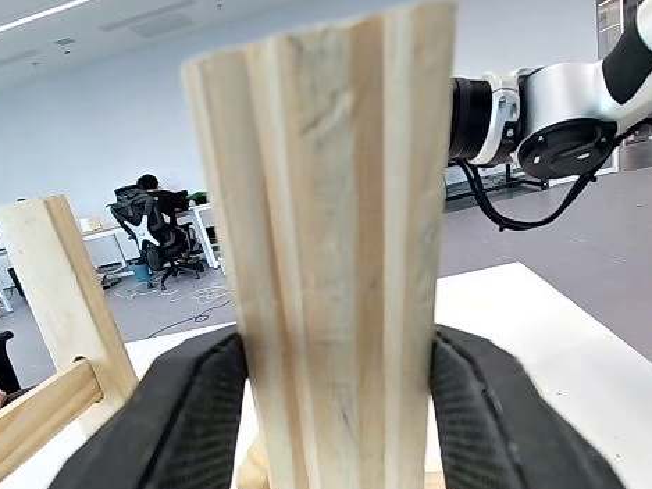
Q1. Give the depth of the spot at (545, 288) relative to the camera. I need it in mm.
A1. Around 491 millimetres.

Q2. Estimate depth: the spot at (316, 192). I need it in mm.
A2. Around 77 millimetres.

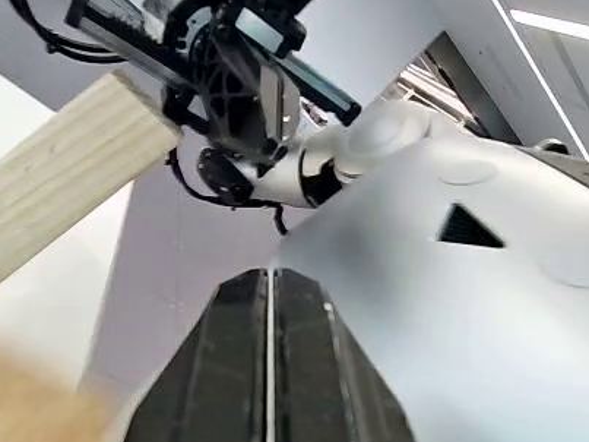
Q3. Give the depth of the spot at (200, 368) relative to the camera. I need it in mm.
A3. Around 64 millimetres.

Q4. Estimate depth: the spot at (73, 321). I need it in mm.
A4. Around 367 millimetres.

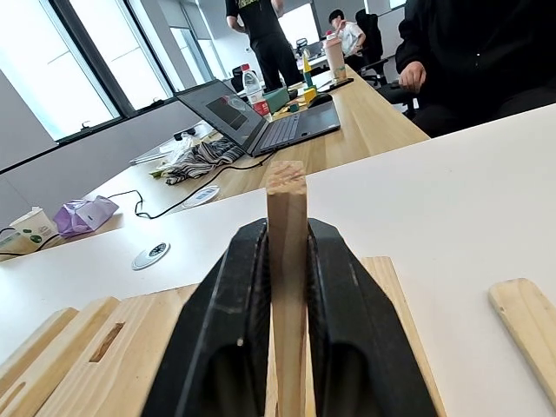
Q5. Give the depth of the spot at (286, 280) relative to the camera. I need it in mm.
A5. Around 87 millimetres.

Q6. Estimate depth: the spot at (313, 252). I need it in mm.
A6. Around 75 millimetres.

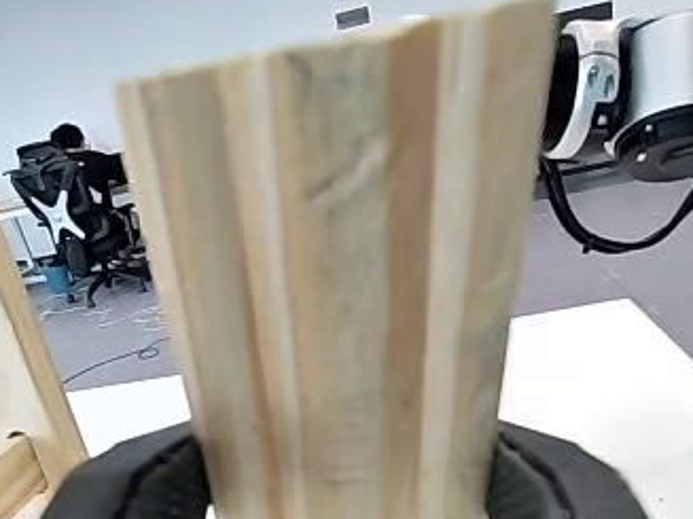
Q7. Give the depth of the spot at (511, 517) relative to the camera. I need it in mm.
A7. Around 79 millimetres.

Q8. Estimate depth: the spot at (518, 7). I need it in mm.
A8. Around 69 millimetres.

